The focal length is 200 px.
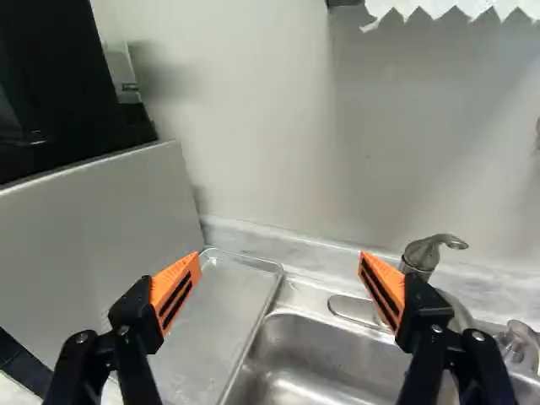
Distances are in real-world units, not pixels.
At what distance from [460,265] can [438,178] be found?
0.658 ft

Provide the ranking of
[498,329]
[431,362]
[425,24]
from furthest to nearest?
[498,329] > [425,24] > [431,362]

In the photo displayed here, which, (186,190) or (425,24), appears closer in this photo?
(425,24)

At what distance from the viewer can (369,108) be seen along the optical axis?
0.337 metres

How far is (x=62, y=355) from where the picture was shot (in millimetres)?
90

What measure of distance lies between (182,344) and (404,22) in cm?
62.8

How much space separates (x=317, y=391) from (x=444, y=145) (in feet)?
1.847

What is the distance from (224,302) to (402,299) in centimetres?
40.6

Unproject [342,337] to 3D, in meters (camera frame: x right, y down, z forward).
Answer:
(0.132, 0.257, 0.404)

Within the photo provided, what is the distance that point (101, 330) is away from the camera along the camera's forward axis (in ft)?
1.058

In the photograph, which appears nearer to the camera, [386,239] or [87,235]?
[87,235]

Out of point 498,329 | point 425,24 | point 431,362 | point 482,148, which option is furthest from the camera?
point 498,329

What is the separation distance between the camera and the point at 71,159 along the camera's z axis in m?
0.273

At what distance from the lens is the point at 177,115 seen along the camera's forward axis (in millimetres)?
462

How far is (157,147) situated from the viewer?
369mm

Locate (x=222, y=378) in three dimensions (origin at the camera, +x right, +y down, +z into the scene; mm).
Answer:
(-88, 268, 317)

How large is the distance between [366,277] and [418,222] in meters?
0.319

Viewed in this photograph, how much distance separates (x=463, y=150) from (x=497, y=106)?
0.230 feet

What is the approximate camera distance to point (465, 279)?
397 millimetres

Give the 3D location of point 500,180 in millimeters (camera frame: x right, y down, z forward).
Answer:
(372, -52, 323)

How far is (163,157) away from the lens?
38.5 centimetres

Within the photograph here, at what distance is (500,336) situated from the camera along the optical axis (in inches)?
13.66

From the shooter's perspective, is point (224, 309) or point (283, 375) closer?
point (224, 309)
